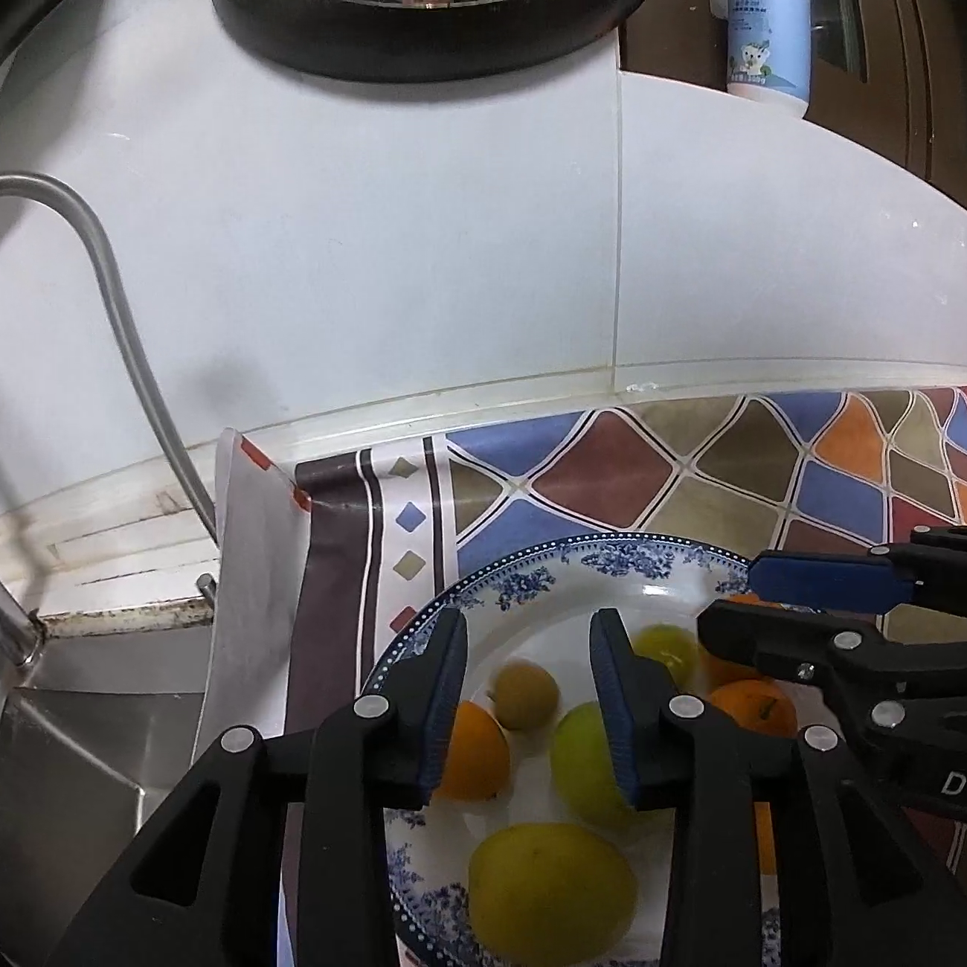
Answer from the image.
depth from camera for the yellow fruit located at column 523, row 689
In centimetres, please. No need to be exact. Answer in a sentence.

The yellow fruit located at column 523, row 689 appears at a camera distance of 15 cm.

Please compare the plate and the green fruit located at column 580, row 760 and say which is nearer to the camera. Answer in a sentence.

Looking at the plate and the green fruit located at column 580, row 760, the camera sits closer to the green fruit.

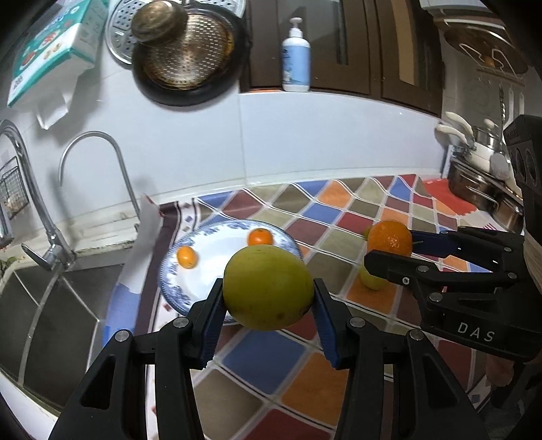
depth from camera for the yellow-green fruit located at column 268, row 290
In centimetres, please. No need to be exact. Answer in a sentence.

The yellow-green fruit located at column 268, row 290 appears at a camera distance of 9 cm.

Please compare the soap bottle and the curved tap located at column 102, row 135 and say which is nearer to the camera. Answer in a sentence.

Looking at the soap bottle and the curved tap located at column 102, row 135, the camera sits closer to the curved tap.

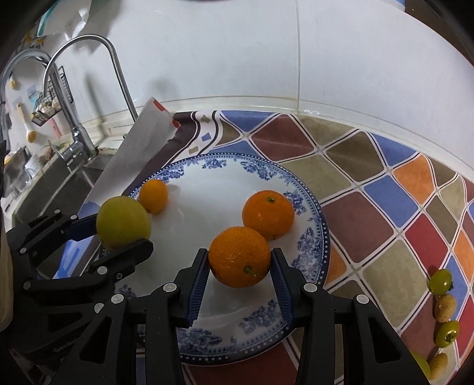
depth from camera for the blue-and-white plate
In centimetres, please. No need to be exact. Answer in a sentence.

The blue-and-white plate appears at a camera distance of 10 cm.

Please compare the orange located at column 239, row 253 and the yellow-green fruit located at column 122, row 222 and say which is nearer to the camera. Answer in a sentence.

Looking at the orange located at column 239, row 253 and the yellow-green fruit located at column 122, row 222, the camera sits closer to the orange.

